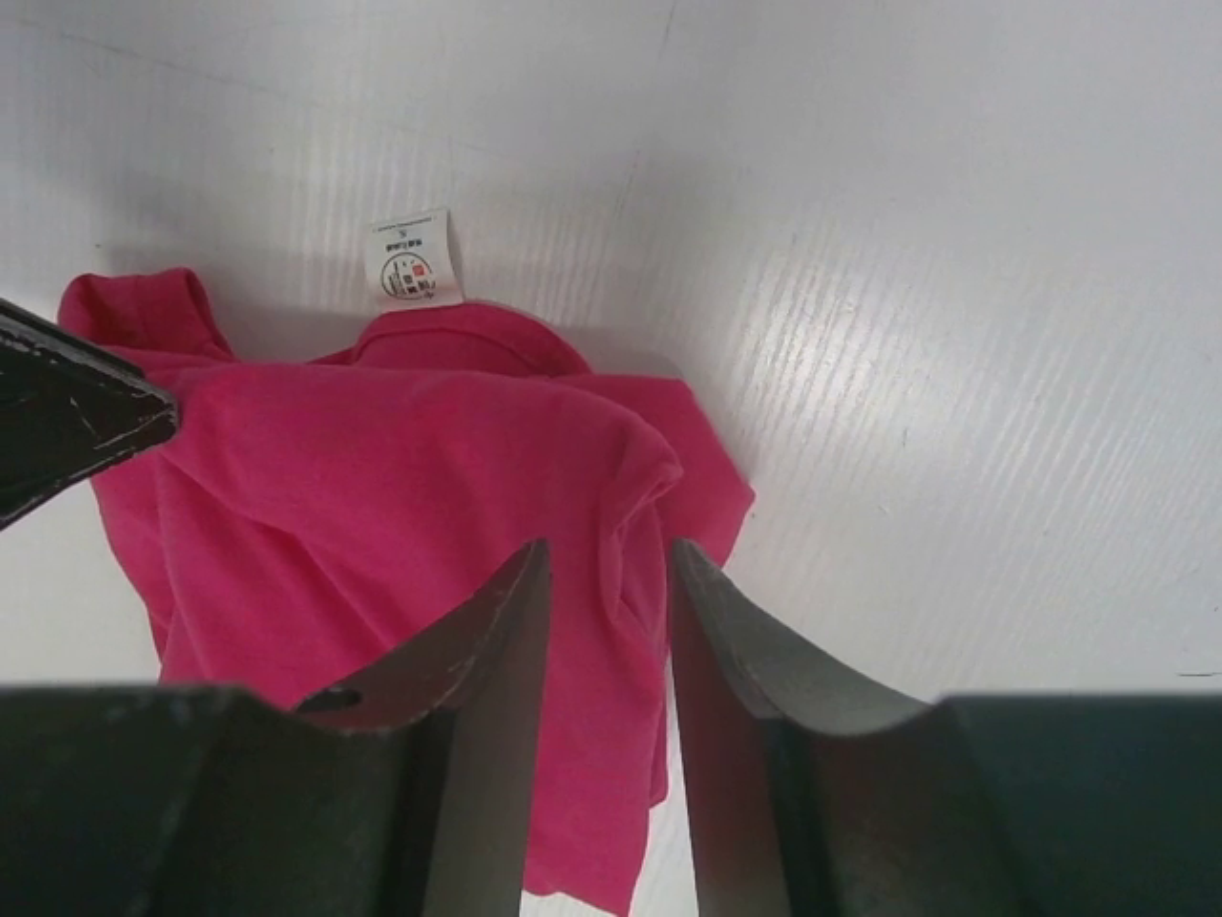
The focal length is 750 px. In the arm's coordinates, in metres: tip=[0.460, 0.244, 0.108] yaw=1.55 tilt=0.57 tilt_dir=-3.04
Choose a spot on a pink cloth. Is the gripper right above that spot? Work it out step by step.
Pink cloth: pixel (333, 497)
Spot straight below the gripper: (614, 520)
Error right in the image ≈ -0.070 m
Error up in the image ≈ 0.000 m
Image right, in the arm's axes = (cos(yaw), sin(yaw)) = (cos(1.55), sin(1.55)) = (0.021, 1.000)
Image up, in the arm's axes = (-sin(yaw), cos(yaw)) = (-1.000, 0.021)
Move = error right × image right + error up × image up = -0.070 × (0.021, 1.000) + 0.000 × (-1.000, 0.021) = (-0.001, -0.070) m
Goal = tip + move = (0.460, 0.244) + (-0.001, -0.070) = (0.459, 0.174) m
Distance to move = √((-0.001)² + (-0.070)²) = 0.070 m
Lined up (within 0.02 m)? 0.070 ≥ 0.02, so no
